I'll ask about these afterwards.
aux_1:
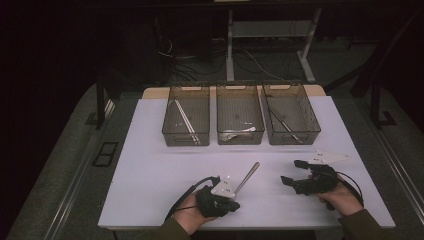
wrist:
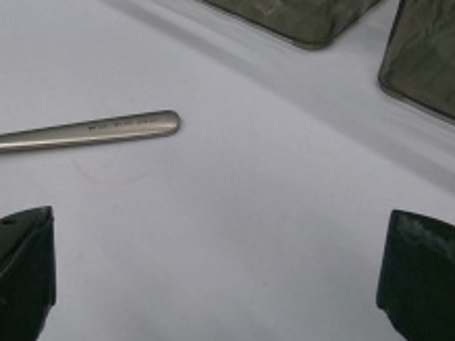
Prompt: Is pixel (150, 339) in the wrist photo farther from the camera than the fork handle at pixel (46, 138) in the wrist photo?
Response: no

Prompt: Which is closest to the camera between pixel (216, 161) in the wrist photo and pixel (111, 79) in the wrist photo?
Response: Pixel (216, 161) in the wrist photo is closest.

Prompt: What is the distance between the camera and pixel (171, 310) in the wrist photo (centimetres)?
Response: I'd say 13.9 cm.

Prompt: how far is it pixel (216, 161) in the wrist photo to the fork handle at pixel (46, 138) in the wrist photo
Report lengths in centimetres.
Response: It's about 7.3 cm.

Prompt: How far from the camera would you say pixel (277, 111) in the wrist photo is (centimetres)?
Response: It's roughly 19.4 cm from the lens.

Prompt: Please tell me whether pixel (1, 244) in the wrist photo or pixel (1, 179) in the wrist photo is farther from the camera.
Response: My answer is pixel (1, 179) in the wrist photo.

